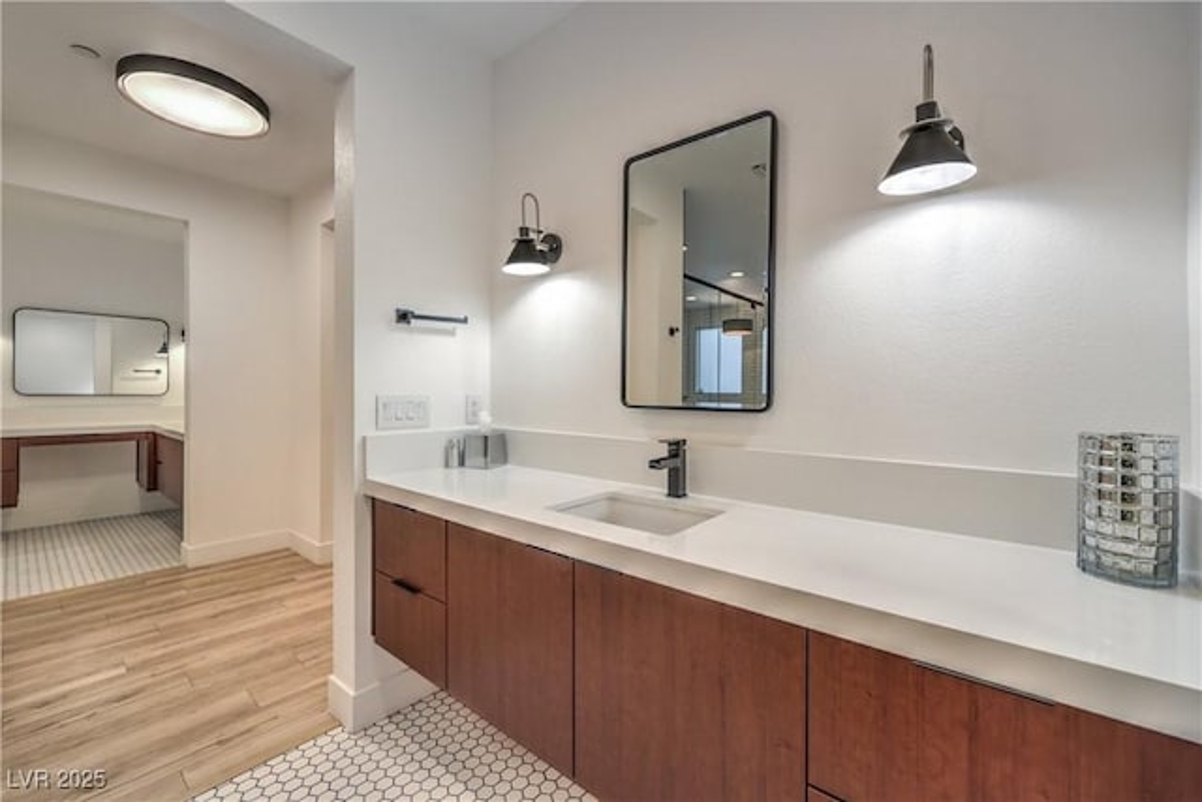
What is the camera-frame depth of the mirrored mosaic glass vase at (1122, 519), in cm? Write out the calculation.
Opposite edges: (1129, 432), (1128, 584)
Real size across the view ≈ 25.4 cm
Size in the image = √((1129 - 1128)² + (584 - 432)²) = 152 px
Focal length ≈ 500 px
Depth = focal length × real size / size in the image = 500 × 25.4 / 152 = 83.6 cm
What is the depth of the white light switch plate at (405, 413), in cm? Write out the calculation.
Opposite edges: (374, 412), (430, 412)
Real size across the view ≈ 20.8 cm
Size in the image = 430 - 374 = 56 px
Depth = focal length × real size / size in the image = 500 × 20.8 / 56 = 185.7 cm
